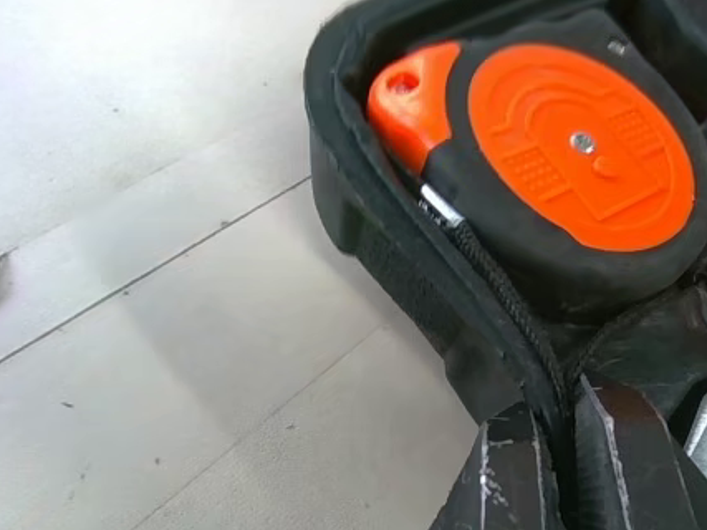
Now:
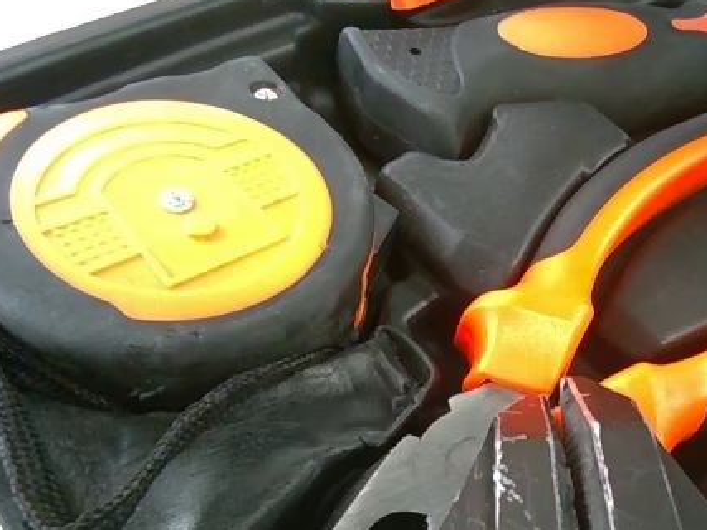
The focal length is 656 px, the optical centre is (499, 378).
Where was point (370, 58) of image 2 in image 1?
[685, 20]
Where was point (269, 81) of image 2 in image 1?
[619, 37]
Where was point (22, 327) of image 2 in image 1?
[507, 241]
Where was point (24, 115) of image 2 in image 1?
[458, 48]
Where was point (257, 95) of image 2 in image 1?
[611, 48]
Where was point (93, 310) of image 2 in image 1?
[555, 234]
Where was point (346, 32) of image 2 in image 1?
out of view
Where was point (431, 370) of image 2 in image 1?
out of view
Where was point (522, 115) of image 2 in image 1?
out of view
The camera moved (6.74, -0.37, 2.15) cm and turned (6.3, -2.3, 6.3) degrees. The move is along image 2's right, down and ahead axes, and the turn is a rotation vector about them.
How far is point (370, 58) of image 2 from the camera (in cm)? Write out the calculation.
Same point in image 1: (685, 20)
Lens distortion: small
With the camera's turn undone = (685, 20) rotated by (-6.3, 2.3, -6.3) degrees = (668, 87)
Parallax in x = 668 - 370 = 298 px
Pixels from centre = 668 - 499 = 169 px
Depth = (focal length · move right - pixels from centre · move ahead) / parallax = (656 · 6.74 - 169 · 2.15) / 298 = (4421.44 - 363.35) / 298 = 4058.09 / 298 = 13.6 cm
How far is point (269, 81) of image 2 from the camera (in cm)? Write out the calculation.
Same point in image 1: (619, 37)
Lens distortion: small
With the camera's turn undone = (619, 37) rotated by (-6.3, 2.3, -6.3) degrees = (607, 110)
Parallax in x = 607 - 269 = 338 px
Pixels from centre = 607 - 499 = 108 px
Depth = (focal length · move right - pixels from centre · move ahead) / parallax = (656 · 6.74 - 108 · 2.15) / 338 = (4421.44 - 232.2) / 338 = 4189.24 / 338 = 12.4 cm
